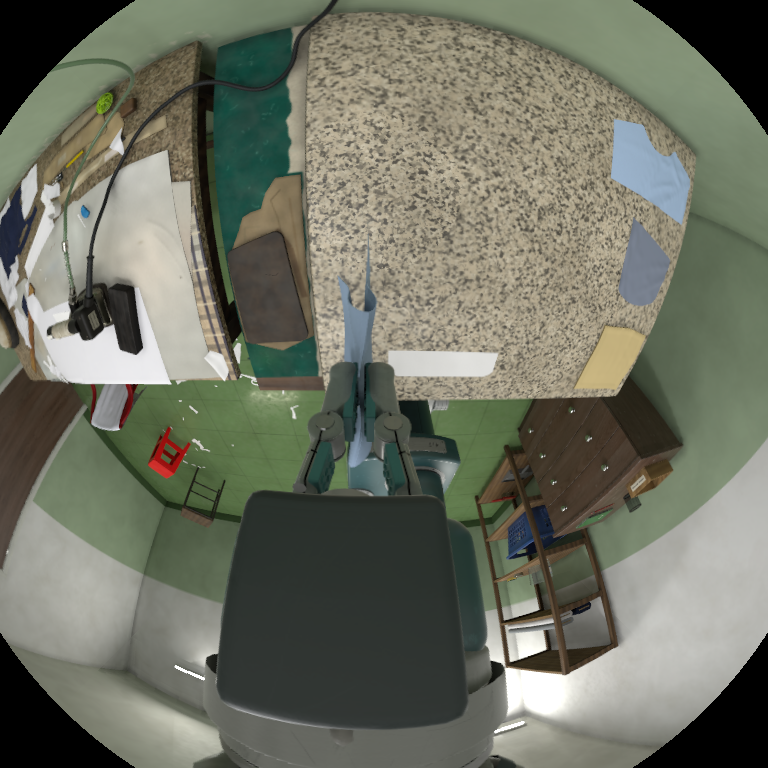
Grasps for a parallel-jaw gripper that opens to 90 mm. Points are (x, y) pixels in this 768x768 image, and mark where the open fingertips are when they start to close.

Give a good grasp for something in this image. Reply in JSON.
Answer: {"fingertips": [[119, 116], [142, 99]]}

